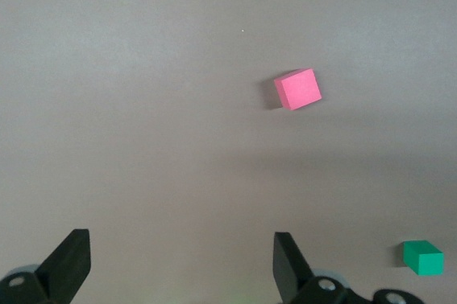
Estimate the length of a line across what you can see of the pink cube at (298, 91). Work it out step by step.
Actual size ≈ 6.6 cm
Opposite edges: (292, 71), (303, 105)
Apparent size = sqrt((303 - 292)^2 + (105 - 71)^2) = 36 px
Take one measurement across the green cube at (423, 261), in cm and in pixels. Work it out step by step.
Actual size ≈ 7.1 cm
Opposite edges: (423, 240), (423, 275)
Apparent size = 275 - 240 = 35 px
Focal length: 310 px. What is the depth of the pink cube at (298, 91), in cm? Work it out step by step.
Distance from the camera = focal length * actual size / apparent size = 310 * 6.6 / 36 = 56.8 cm
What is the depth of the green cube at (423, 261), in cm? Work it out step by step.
Distance from the camera = focal length * actual size / apparent size = 310 * 7.1 / 35 = 62.9 cm
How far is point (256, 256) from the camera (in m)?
0.690
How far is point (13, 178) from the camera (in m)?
0.665
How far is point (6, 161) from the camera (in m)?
0.658
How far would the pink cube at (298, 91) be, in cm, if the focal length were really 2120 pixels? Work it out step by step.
Distance from the camera = focal length * actual size / apparent size = 2120 * 6.6 / 36 = 388.7 cm
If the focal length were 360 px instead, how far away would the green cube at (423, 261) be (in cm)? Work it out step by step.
Distance from the camera = focal length * actual size / apparent size = 360 * 7.1 / 35 = 73.0 cm
